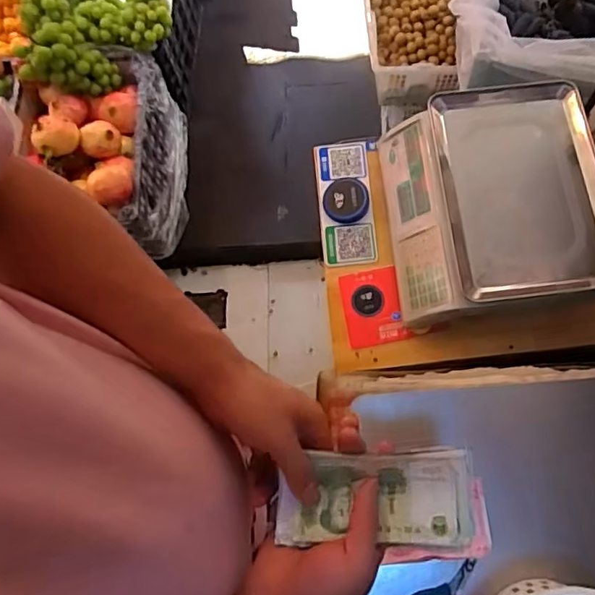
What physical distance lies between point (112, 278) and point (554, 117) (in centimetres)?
69.0

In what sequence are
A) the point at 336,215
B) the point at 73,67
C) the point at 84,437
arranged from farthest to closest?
the point at 73,67, the point at 336,215, the point at 84,437

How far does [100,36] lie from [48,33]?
14.9cm

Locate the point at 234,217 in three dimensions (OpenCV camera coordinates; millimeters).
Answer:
(-178, -258, 1683)

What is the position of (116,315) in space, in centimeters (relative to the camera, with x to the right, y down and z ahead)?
(-13.3, 0.9, 44.3)

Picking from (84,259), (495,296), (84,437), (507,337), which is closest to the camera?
(84,437)

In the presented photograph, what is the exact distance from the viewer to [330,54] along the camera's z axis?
1.77 m

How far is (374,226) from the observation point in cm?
91.2

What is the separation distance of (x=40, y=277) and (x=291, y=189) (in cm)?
129.9

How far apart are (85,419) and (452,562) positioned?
46.1cm

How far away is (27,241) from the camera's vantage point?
0.42 metres

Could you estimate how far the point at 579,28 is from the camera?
1.03 m

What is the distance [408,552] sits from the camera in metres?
0.61

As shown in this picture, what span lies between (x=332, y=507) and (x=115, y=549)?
0.18 meters

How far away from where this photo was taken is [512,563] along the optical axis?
60.7 cm

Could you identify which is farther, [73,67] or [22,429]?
[73,67]

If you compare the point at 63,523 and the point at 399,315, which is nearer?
the point at 63,523

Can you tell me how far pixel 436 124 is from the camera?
2.716 ft

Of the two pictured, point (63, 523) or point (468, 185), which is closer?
point (63, 523)

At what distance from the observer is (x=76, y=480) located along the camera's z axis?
31.8cm

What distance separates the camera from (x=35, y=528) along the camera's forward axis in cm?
29.8

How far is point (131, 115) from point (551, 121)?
3.535 feet

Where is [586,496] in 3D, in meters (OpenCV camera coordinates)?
(0.333, 0.221, 0.625)
